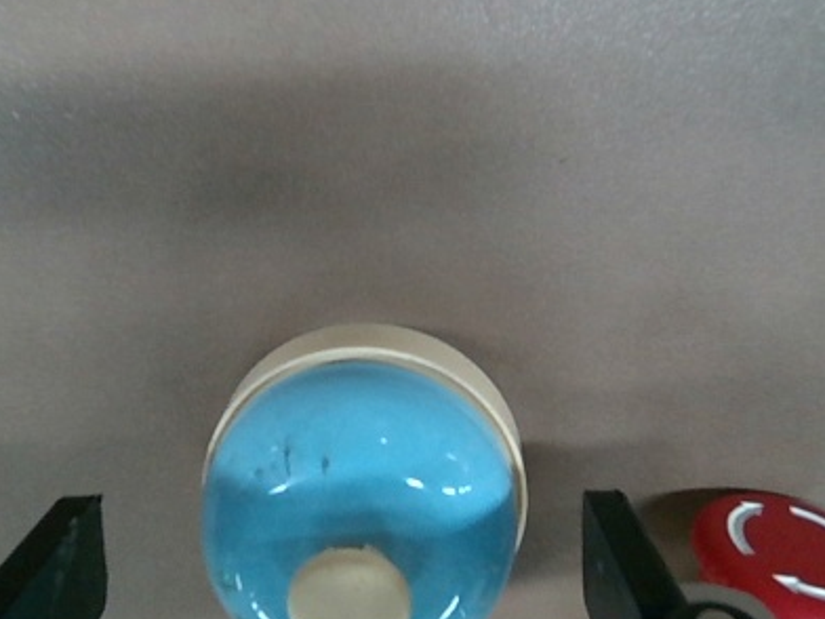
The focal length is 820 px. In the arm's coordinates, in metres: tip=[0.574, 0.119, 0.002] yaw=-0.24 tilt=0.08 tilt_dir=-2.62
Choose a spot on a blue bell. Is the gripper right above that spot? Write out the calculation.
Blue bell: at (363, 527)
Spot straight below the gripper: (342, 508)
Gap right in the image ≈ 0.008 m
Gap up in the image ≈ 0.013 m (measured parallel to the ground, though from here the point appears below the landing spot)
Image right, in the arm's axes = (cos(yaw), sin(yaw)) = (cos(-0.24), sin(-0.24)) = (0.971, -0.238)
Image up, in the arm's axes = (-sin(yaw), cos(yaw)) = (0.238, 0.971)
Move = gap right · image right + gap up · image up = 0.008 · (0.971, -0.238) + 0.013 · (0.238, 0.971) = (0.011, 0.011) m
New position = tip + move = (0.574, 0.119) + (0.011, 0.011) = (0.585, 0.130) m
Distance to move = √(0.011² + 0.011²) = 0.016 m
Lined up (within 0.02 m)? 0.016 < 0.02, so yes
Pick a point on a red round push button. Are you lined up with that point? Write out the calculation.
Red round push button: at (802, 558)
Spot straight below the gripper: (342, 508)
Gap right in the image ≈ 0.086 m
Gap up in the image ≈ -0.003 m
Image right, in the arm's axes = (cos(yaw), sin(yaw)) = (cos(-0.24), sin(-0.24)) = (0.971, -0.238)
Image up, in the arm's axes = (-sin(yaw), cos(yaw)) = (0.238, 0.971)
Move = gap right · image right + gap up · image up = 0.086 · (0.971, -0.238) + (-0.003) · (0.238, 0.971) = (0.083, -0.023) m
New position = tip + move = (0.574, 0.119) + (0.083, -0.023) = (0.657, 0.096) m
Distance to move = √(0.083² + (-0.023)²) = 0.086 m
Lined up (within 0.02 m)? 0.086 ≥ 0.02, so no
